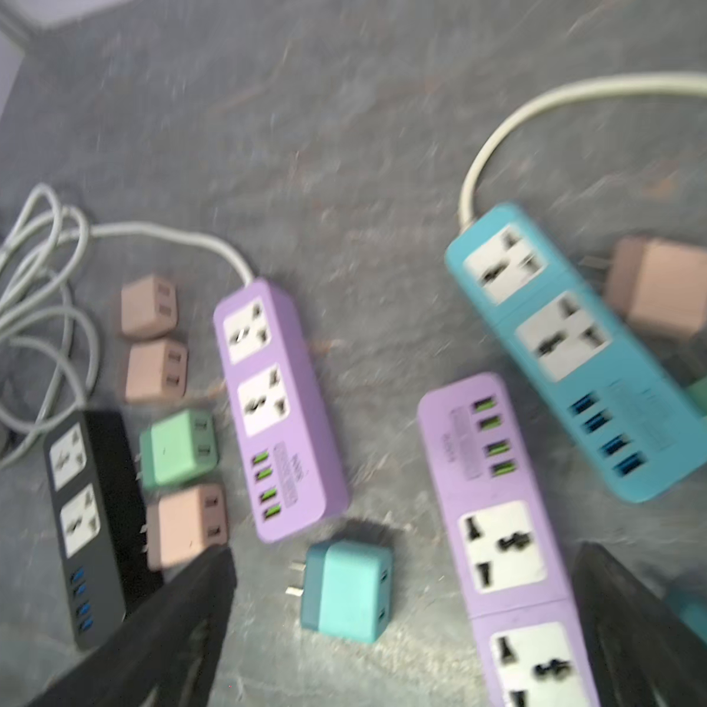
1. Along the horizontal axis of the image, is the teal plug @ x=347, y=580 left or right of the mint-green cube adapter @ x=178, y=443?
right
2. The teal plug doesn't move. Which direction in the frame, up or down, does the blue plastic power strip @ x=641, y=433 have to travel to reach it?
down
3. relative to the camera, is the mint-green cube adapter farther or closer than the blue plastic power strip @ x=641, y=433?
farther
